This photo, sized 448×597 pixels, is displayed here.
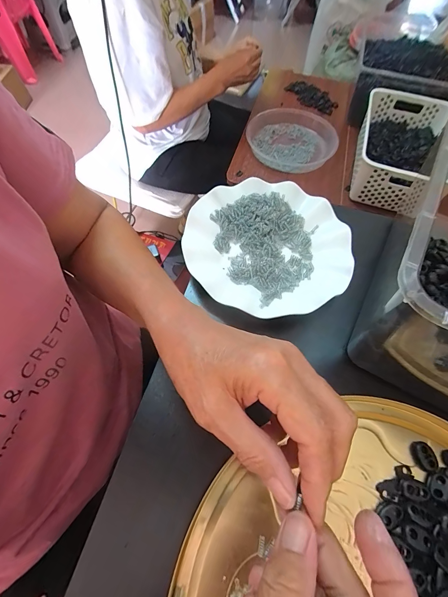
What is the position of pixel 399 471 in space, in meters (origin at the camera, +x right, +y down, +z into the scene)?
(0.145, 0.142, 0.230)

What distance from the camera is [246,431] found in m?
0.158

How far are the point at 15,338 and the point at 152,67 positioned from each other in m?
0.726

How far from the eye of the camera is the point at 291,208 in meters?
0.346

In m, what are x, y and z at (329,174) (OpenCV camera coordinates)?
(0.285, -0.335, 0.749)

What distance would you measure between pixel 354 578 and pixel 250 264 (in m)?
0.251

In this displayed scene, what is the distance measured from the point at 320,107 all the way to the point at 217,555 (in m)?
1.061

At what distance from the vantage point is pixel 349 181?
70.6cm

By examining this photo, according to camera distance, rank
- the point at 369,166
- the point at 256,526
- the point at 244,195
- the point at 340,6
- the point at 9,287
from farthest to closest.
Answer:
the point at 340,6 > the point at 369,166 > the point at 244,195 > the point at 256,526 > the point at 9,287

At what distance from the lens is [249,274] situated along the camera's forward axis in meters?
0.308

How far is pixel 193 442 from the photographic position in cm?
39.1

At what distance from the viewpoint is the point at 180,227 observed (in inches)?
43.89

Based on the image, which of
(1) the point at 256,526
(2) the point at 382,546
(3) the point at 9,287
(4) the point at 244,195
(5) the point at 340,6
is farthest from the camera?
(5) the point at 340,6

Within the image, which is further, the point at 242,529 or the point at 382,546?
the point at 242,529

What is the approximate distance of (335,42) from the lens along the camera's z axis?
4.144 feet

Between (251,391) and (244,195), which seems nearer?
(251,391)

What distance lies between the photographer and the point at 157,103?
704 millimetres

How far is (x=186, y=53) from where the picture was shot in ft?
2.429

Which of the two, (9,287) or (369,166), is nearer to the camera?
(9,287)

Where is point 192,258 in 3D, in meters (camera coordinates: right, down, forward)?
(-0.033, -0.043, 0.304)

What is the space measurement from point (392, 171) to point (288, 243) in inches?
15.77

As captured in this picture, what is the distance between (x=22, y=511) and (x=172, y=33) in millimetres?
948
